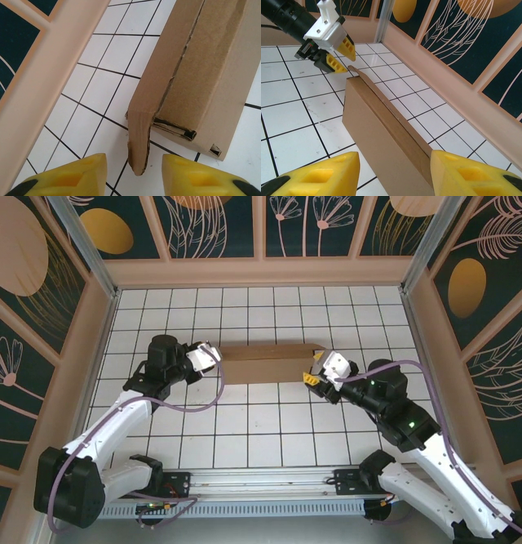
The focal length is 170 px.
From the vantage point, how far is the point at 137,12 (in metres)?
0.428

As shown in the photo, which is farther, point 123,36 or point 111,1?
point 111,1

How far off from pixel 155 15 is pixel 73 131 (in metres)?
0.322

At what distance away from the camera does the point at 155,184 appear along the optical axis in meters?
0.247

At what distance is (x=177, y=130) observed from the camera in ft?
0.322

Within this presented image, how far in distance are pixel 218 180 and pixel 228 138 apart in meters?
0.147

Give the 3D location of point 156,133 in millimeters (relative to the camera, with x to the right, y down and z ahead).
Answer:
(42, 58, 278)

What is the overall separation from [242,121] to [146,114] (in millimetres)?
179

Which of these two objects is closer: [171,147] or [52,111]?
[171,147]

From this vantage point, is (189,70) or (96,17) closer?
(189,70)

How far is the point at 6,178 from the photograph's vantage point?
47.8 centimetres

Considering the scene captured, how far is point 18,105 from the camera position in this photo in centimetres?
45.7

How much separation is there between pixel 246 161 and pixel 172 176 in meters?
0.175

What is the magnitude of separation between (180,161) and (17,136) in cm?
52.3

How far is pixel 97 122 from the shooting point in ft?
1.190

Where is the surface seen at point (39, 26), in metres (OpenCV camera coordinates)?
(-0.237, -0.186, 0.444)

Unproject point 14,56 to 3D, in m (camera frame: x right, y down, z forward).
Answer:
(-0.288, -0.104, 0.424)

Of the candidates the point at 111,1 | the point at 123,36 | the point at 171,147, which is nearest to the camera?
the point at 171,147

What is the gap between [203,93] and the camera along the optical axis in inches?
3.80

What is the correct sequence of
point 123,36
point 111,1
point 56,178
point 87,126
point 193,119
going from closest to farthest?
point 56,178 < point 193,119 < point 87,126 < point 123,36 < point 111,1

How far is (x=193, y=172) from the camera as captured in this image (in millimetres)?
70

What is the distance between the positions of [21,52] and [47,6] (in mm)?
138

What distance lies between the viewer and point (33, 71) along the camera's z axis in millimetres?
461
